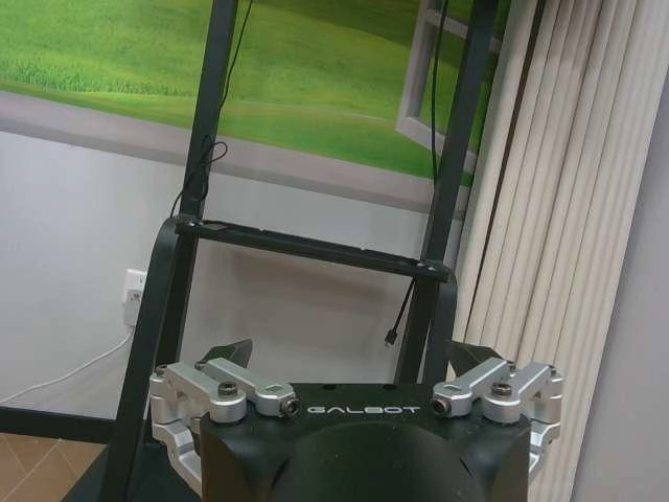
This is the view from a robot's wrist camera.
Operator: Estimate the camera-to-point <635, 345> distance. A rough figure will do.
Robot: It's roughly 0.90 meters from the lens.
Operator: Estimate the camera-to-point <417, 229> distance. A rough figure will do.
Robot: It's roughly 1.01 meters from the lens.
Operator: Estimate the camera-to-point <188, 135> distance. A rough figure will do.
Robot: It's roughly 0.93 meters from the lens.
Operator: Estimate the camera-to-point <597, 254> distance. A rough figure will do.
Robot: It's roughly 0.92 meters from the lens.
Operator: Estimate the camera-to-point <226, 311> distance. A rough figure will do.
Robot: It's roughly 0.98 meters from the lens.
